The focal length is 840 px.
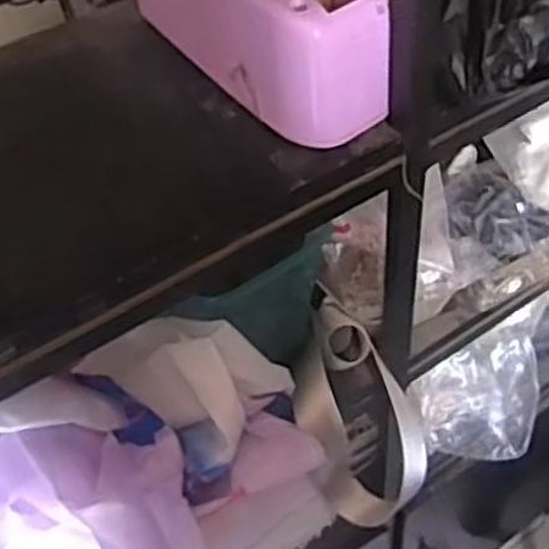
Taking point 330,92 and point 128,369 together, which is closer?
point 330,92

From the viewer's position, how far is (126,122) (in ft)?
1.792

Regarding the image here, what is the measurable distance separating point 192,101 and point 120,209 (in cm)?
9.6

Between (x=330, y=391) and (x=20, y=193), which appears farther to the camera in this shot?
(x=330, y=391)

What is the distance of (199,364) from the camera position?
625mm

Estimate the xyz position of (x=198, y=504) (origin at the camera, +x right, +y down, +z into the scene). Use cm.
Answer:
(-5.8, 17.8, 65.9)

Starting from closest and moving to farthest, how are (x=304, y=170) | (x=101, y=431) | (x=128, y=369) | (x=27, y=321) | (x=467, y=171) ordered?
(x=27, y=321) < (x=304, y=170) < (x=101, y=431) < (x=128, y=369) < (x=467, y=171)

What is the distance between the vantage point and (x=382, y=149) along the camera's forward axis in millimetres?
524

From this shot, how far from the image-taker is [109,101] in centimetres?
56.0

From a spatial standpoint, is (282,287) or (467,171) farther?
(467,171)

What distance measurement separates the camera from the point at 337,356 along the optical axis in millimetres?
718

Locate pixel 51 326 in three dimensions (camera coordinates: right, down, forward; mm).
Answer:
(-117, 28, 462)

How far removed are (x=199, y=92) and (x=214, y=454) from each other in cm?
27.3

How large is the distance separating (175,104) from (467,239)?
0.993ft

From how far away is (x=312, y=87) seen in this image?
1.618ft

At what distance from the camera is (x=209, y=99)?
21.79 inches

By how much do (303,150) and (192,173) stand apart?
6.9 cm

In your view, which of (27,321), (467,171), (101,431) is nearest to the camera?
(27,321)

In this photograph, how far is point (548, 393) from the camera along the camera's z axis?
1027mm

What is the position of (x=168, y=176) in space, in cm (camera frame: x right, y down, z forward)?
(-6.2, -5.9, 51.5)

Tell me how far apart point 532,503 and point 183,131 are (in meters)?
1.265

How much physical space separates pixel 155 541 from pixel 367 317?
25.8 centimetres

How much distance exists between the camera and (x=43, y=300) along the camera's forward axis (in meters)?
0.465
